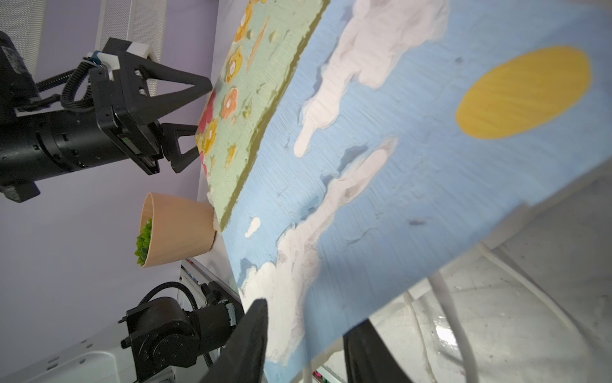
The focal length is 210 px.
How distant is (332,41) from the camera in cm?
12.0

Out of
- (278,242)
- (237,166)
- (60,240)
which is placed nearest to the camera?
(278,242)

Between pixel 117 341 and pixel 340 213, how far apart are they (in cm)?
33.2

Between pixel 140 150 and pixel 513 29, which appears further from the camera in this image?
pixel 140 150

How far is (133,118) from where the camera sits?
0.619 ft

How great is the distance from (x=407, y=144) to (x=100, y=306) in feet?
2.345

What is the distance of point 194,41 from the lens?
601 mm

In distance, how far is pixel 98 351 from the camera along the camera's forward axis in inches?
9.66

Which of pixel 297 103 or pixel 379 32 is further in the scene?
pixel 297 103

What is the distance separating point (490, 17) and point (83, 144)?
302 millimetres

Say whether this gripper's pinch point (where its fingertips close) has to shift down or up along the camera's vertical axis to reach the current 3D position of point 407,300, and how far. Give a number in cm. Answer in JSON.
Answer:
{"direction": "down", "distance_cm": 4.3}

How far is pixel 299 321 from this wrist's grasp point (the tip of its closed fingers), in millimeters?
14

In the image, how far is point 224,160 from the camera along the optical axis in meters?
0.203

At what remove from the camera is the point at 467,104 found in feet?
0.217

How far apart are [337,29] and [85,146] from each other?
0.249m

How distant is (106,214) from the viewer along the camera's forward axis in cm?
49.3

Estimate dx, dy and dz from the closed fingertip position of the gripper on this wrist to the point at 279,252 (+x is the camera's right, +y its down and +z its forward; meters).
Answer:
(-0.013, -0.014, 0.031)

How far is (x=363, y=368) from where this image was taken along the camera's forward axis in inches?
2.47

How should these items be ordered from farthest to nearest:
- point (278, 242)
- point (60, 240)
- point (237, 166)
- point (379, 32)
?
1. point (60, 240)
2. point (237, 166)
3. point (278, 242)
4. point (379, 32)

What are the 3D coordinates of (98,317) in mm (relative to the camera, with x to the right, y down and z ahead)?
(-473, 288, 497)

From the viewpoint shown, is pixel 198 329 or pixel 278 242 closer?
pixel 278 242

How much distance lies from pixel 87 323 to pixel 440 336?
69.7 centimetres

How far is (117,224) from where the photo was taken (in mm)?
506

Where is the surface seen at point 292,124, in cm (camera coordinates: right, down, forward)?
(-0.7, -3.6, 13.6)

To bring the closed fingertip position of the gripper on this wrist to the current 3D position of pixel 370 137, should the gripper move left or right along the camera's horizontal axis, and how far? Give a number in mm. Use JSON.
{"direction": "right", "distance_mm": 30}

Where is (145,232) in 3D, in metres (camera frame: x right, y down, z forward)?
(-0.302, 0.085, 0.411)

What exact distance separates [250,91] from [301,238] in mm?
134
